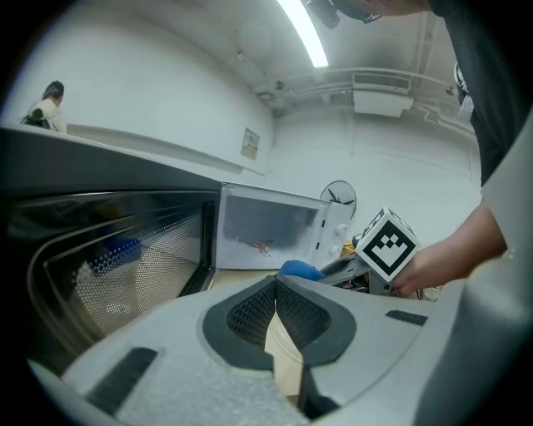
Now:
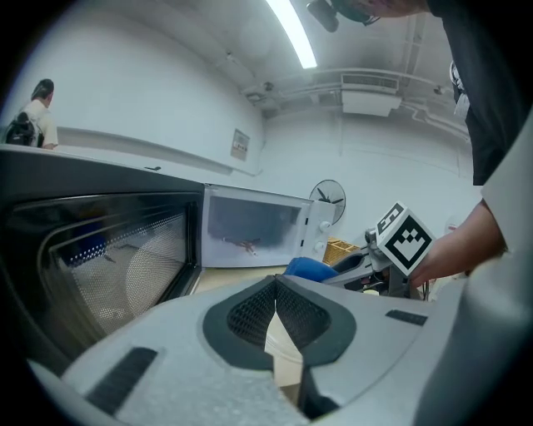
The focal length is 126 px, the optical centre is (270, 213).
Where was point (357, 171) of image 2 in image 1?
[369, 173]
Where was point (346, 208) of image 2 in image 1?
[357, 210]
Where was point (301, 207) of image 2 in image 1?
[318, 209]
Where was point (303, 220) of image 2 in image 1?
[320, 223]
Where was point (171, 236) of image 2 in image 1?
[187, 236]
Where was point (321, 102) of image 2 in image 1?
[332, 102]
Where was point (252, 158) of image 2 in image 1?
[262, 157]
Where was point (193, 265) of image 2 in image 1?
[208, 266]
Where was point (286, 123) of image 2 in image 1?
[296, 123]
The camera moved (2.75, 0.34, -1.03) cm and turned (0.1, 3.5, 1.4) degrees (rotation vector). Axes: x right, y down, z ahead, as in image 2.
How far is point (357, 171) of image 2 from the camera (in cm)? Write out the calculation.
In image 1: (369, 173)
Lens distortion: too large to triangulate
Depth ≈ 193.3 cm
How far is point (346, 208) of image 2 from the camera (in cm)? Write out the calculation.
In image 1: (357, 210)
Lens distortion: too large to triangulate
Depth ≈ 204.9 cm
